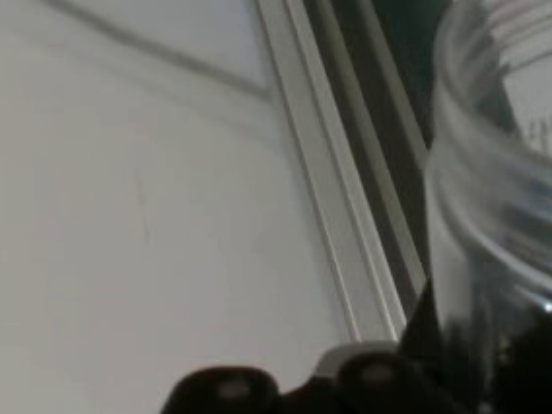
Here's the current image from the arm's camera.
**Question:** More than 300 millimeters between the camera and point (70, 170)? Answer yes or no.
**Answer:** Yes.

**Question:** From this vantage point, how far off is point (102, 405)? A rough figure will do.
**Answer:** 571 millimeters.

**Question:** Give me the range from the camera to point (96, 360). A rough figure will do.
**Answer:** 585 millimeters.

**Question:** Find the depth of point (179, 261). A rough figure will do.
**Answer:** 636 millimeters.

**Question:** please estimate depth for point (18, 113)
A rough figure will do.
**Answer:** 662 millimeters.

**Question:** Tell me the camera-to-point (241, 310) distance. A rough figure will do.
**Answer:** 630 millimeters.

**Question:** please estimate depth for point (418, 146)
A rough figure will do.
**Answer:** 616 millimeters.

